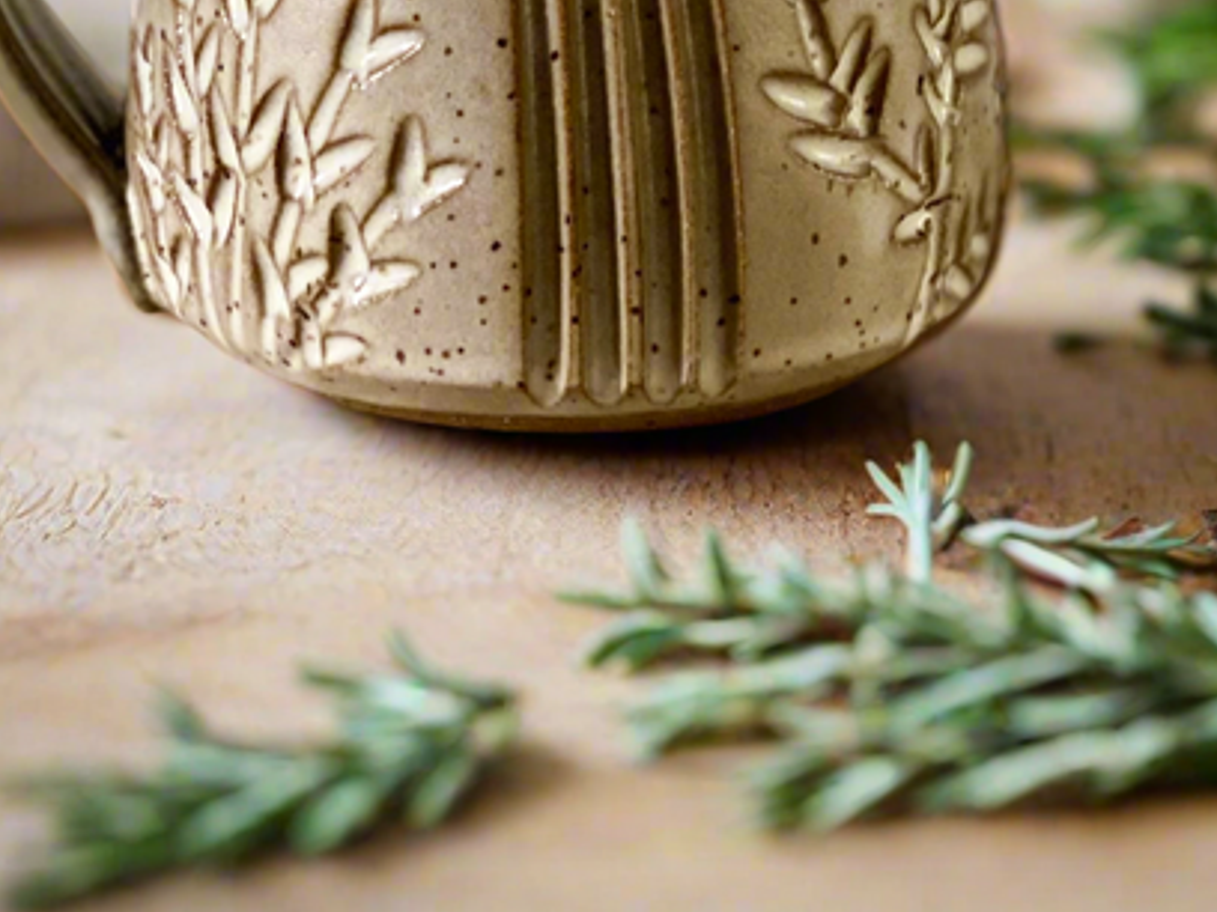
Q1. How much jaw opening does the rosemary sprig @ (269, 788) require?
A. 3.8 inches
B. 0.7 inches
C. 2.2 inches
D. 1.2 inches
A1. B

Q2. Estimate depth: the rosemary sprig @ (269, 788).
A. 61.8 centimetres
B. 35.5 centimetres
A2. B

